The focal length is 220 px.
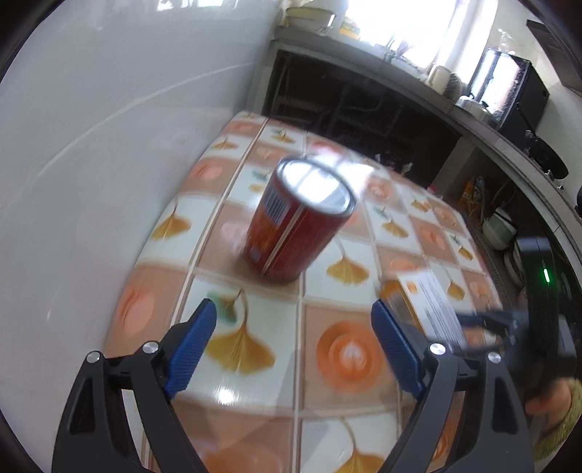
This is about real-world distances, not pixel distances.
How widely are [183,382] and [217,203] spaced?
0.711 feet

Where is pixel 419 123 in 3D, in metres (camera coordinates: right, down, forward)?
(0.839, -0.796, 1.133)

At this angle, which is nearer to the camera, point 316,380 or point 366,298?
point 316,380

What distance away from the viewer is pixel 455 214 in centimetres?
47.6

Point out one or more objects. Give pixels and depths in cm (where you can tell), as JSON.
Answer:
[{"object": "dark counter", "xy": [364, 109], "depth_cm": 117.4}, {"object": "white wall", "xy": [91, 146]}, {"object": "tiled-pattern table", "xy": [346, 349], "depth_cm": 18.5}, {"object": "black appliance", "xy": [516, 98]}, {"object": "red tin can", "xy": [298, 226], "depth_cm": 15.3}, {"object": "box", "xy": [433, 302]}]

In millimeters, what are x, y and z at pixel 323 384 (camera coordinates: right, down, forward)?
(27, 115, 158)

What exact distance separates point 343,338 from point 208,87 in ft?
1.352

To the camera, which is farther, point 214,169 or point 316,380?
point 214,169

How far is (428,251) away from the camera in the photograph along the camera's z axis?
0.329 m

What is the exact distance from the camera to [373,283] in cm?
24.8

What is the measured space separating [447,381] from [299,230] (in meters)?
0.128

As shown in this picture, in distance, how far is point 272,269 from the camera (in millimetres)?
193

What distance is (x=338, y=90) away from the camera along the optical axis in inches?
44.92

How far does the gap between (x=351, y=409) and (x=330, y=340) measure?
0.224ft

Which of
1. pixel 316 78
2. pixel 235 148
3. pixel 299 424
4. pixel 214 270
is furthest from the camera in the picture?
pixel 316 78

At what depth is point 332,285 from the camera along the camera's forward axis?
0.753ft

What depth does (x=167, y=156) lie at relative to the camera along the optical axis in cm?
23.7

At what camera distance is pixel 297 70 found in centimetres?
111.0
